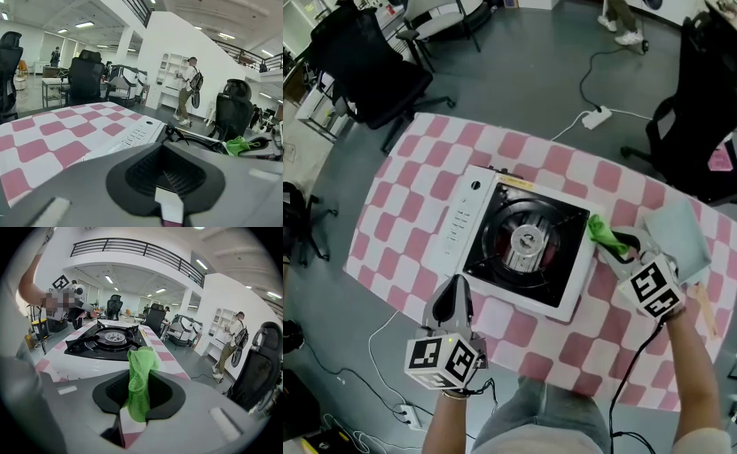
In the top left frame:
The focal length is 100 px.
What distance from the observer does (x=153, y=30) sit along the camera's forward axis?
2817 millimetres

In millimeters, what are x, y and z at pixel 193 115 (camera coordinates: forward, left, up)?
(3090, -1790, -115)

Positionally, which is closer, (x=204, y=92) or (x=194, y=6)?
(x=204, y=92)

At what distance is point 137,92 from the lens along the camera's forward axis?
10.076 ft

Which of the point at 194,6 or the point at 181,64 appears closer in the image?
the point at 181,64

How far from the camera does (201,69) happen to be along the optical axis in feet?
8.383

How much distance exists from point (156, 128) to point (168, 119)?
2.385 meters

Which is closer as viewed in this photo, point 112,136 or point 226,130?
point 112,136

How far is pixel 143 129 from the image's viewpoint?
27.3 centimetres

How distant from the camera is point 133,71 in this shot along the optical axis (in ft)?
7.911

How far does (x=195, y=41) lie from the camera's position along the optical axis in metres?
2.343

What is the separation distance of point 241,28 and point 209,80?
225.95 inches

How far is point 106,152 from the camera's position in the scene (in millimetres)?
175

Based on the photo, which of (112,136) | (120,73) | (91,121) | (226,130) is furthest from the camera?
(120,73)

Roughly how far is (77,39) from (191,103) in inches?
263.50

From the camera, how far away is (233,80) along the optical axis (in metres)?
0.570

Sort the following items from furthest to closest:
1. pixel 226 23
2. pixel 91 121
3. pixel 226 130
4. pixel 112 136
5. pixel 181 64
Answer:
pixel 226 23 → pixel 181 64 → pixel 226 130 → pixel 91 121 → pixel 112 136

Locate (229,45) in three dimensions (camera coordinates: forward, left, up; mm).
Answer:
(2727, -4110, 3165)

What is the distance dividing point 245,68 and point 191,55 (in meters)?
3.081

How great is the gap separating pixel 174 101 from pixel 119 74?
2101 mm

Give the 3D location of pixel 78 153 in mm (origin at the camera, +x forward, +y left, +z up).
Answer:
(247, 170, -109)

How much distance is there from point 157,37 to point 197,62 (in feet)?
5.695

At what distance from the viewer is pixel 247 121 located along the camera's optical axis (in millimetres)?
450
